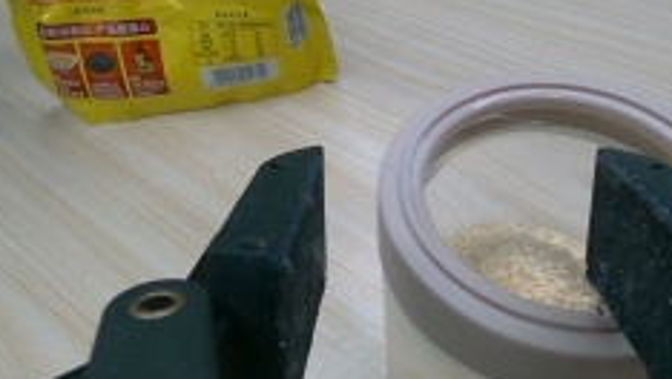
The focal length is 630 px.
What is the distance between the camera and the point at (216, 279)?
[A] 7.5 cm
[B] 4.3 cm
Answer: [A]
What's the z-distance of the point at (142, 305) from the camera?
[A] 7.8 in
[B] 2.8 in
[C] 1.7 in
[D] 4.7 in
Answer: [B]
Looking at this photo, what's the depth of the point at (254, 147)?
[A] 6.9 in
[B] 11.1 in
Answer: [B]
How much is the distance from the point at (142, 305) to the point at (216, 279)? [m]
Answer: 0.008 m
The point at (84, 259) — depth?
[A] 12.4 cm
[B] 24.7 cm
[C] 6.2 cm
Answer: [B]
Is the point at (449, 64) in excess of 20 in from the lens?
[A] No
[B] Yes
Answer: [A]
